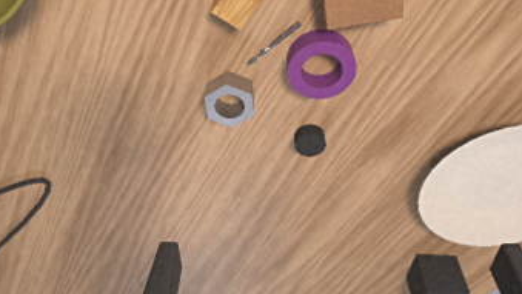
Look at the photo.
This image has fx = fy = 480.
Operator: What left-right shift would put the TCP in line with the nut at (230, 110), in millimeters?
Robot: left: 47 millimeters
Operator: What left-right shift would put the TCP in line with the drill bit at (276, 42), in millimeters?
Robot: left: 10 millimeters
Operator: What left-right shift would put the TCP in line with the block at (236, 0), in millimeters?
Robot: left: 39 millimeters
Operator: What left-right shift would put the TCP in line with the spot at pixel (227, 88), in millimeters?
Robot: left: 48 millimeters
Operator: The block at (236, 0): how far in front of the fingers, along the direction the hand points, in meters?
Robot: approx. 0.222 meters
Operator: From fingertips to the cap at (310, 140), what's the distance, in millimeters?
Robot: approx. 286 millimeters
